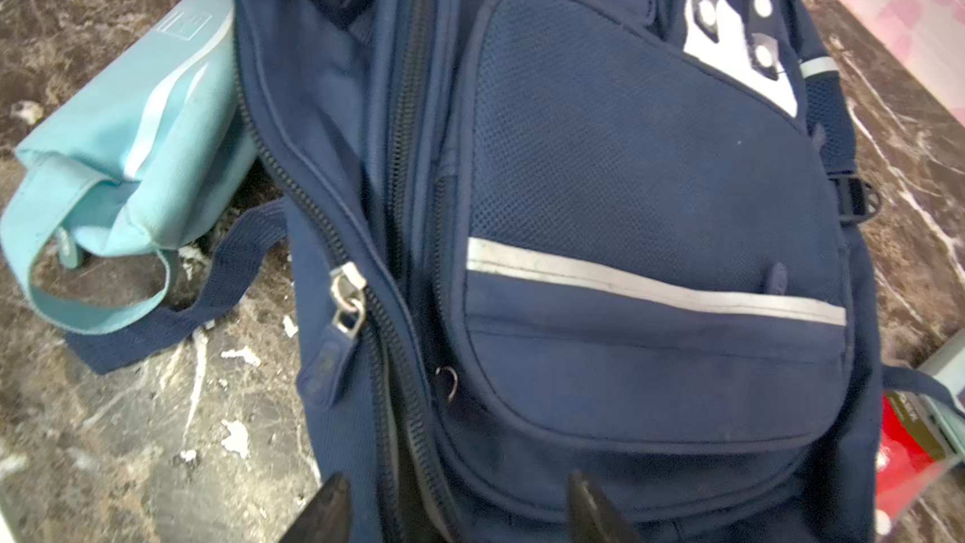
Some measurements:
[INFO] the strap seen at (x=107, y=352) along-axis distance ahead of gripper: 8 centimeters
[INFO] the strap seen at (x=107, y=352) left or right of hand: left
[INFO] lateral correction for the backpack seen at (x=553, y=130): right
